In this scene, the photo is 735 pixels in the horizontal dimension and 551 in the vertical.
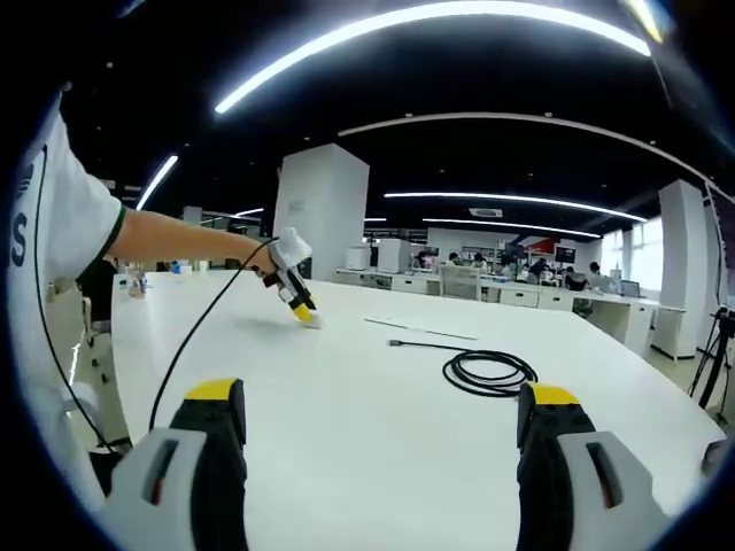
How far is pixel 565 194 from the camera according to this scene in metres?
3.774

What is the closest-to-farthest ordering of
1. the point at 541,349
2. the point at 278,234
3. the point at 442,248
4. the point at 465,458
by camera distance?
1. the point at 465,458
2. the point at 541,349
3. the point at 278,234
4. the point at 442,248

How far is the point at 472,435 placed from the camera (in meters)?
0.194

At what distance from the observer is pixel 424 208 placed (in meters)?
5.597

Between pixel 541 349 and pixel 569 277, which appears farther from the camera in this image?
pixel 569 277

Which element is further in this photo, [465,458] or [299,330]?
[299,330]

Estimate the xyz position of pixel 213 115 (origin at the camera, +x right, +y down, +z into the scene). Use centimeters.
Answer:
(-218.1, -215.5, 202.2)

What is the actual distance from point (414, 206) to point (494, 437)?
584.7cm

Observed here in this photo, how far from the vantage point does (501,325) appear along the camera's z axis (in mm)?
662

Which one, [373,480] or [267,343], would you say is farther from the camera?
[267,343]

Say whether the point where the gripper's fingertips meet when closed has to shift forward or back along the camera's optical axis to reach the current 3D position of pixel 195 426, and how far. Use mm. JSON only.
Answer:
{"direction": "back", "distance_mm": 71}

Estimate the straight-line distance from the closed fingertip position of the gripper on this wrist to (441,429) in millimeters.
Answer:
134

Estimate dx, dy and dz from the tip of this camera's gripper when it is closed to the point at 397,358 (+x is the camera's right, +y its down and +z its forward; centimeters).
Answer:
(1.8, 7.7, 27.0)

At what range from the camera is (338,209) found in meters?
3.429

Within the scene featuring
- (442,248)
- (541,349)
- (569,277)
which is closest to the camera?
(541,349)

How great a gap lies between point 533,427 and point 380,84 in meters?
2.820

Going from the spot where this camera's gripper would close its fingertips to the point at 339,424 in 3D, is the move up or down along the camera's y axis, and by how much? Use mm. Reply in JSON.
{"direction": "down", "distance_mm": 88}

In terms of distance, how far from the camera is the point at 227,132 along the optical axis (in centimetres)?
250.9

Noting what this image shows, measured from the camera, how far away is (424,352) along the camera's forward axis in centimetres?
43.4

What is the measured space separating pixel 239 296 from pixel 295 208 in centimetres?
292.3

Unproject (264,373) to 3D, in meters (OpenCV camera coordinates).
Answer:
(-0.159, 0.127, 0.289)

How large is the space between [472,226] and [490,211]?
22.80 inches

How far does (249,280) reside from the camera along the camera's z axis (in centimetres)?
126.0

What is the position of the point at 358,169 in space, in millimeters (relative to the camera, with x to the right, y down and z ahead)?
(-362, -1853, 3729)

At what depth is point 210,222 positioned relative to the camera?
570.4 centimetres

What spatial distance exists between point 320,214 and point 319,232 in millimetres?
261

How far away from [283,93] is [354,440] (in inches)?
120.60
